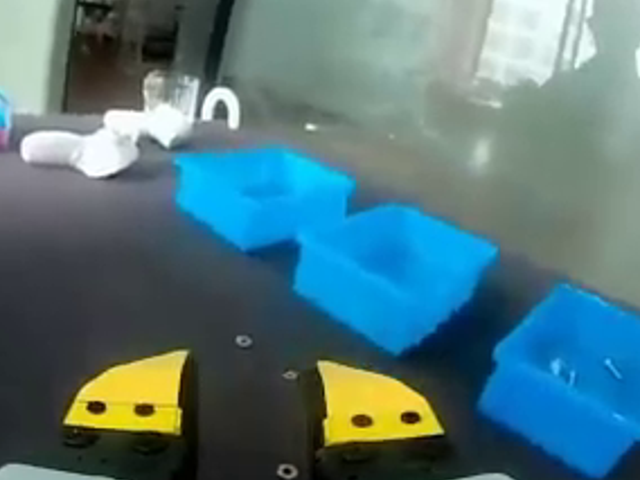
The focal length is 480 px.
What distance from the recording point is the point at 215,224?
17.29 inches

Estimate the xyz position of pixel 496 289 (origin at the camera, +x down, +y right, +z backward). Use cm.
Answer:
(5.8, 18.4, -47.7)

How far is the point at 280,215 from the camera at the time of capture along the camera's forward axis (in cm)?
43.6

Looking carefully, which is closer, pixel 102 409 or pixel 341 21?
pixel 102 409

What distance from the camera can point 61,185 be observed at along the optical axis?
0.434 m

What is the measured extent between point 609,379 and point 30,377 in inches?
16.61

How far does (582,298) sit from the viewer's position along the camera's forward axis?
0.373 metres

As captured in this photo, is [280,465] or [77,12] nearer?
[280,465]

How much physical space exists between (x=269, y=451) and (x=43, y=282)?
0.193m

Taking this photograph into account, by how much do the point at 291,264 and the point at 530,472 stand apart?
267mm

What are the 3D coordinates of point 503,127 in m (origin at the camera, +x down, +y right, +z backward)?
(-0.135, 0.241, -0.576)

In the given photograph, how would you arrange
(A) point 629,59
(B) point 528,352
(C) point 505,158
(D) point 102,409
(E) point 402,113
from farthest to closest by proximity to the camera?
(E) point 402,113 → (C) point 505,158 → (A) point 629,59 → (B) point 528,352 → (D) point 102,409

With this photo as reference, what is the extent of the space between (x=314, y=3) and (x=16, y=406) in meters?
0.727

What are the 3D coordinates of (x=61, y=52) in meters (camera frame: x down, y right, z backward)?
(-0.643, -0.928, -1.438)

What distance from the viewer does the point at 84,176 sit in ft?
1.541

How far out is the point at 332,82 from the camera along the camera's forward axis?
0.735 m

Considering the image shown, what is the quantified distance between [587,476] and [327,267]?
0.805ft

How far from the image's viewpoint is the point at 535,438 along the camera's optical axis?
272 millimetres

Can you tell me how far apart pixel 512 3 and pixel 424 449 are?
0.599 meters

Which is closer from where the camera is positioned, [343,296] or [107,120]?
[343,296]

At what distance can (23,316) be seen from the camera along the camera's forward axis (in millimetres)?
259

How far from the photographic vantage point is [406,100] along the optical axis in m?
0.659

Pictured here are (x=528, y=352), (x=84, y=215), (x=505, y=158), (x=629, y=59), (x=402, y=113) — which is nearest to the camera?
(x=528, y=352)
